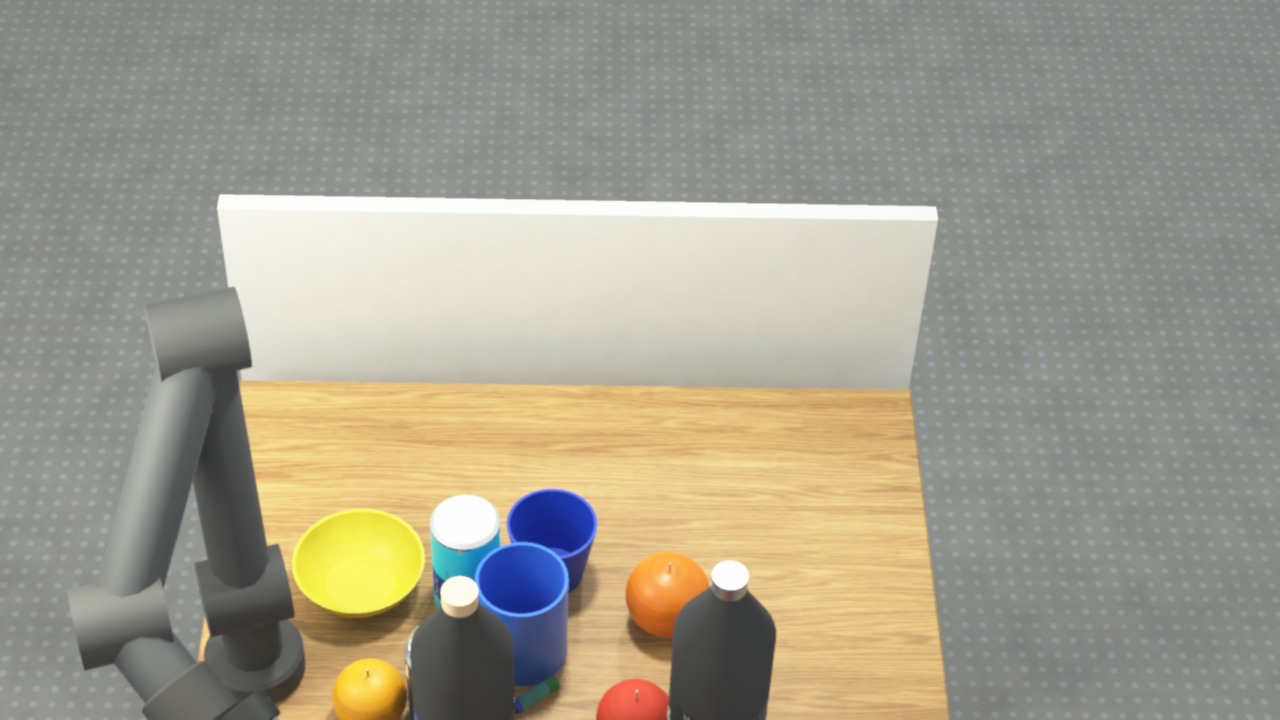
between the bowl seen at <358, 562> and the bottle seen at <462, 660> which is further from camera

The bowl is the farther one.

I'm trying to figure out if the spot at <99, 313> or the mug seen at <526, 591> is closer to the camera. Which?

Closer: the mug seen at <526, 591>

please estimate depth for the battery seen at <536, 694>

The depth is 7.2 ft.

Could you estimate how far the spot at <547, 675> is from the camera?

Roughly 7.2 ft from the viewpoint.

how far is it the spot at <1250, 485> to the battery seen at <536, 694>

It comes to 5.8 ft.

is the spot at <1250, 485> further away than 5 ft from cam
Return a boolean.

true

